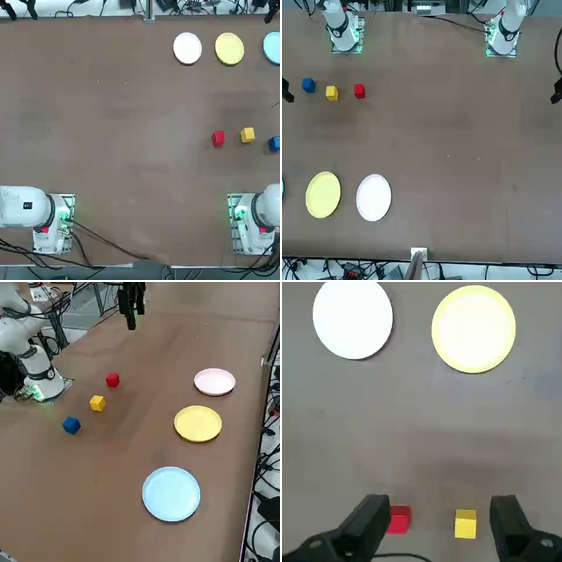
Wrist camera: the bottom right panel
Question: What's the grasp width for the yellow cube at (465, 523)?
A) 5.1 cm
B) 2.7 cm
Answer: A) 5.1 cm

